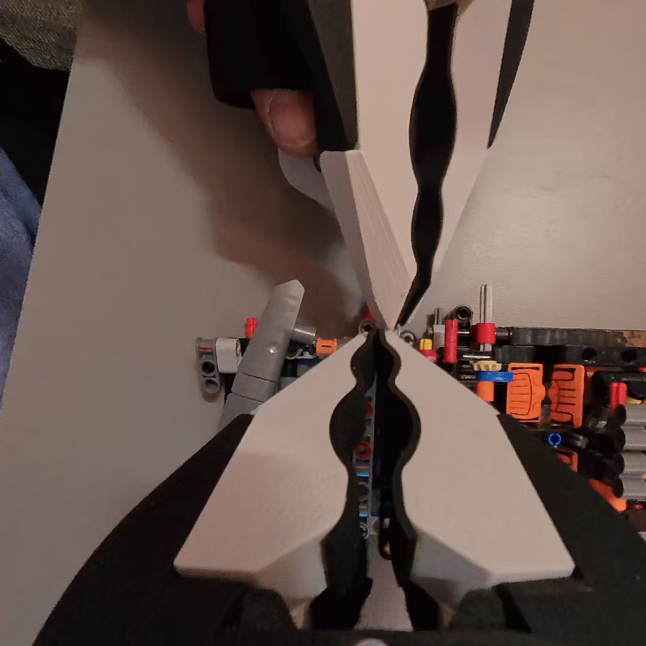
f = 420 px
(1) How far off is point (609, 403) from whoever took this picture? (in centimetres)
Solution: 14.3 cm
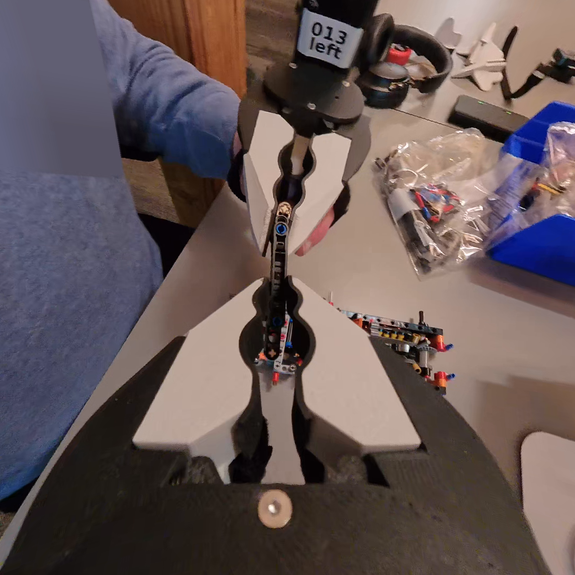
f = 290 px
(2) How far off is point (531, 351) from whoever took this picture? (in centimetres)
Solution: 36.2 cm
